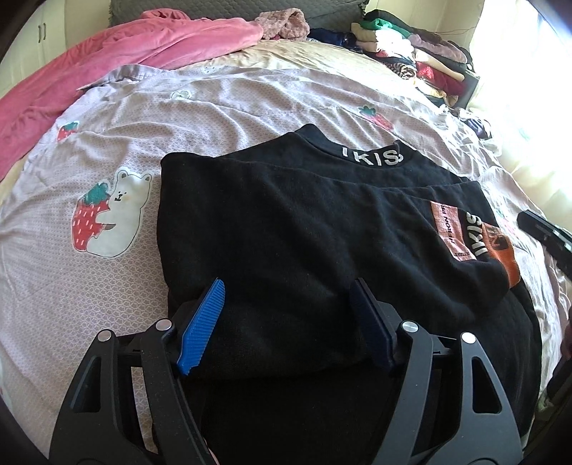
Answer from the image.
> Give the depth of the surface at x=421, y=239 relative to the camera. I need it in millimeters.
154 mm
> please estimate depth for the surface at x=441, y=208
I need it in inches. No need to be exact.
7 in
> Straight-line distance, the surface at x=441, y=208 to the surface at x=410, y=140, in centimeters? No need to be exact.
16 cm
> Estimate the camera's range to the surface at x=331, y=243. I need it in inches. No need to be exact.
5 in
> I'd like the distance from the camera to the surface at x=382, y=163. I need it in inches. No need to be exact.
9 in
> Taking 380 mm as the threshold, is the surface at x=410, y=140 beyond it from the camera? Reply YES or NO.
NO
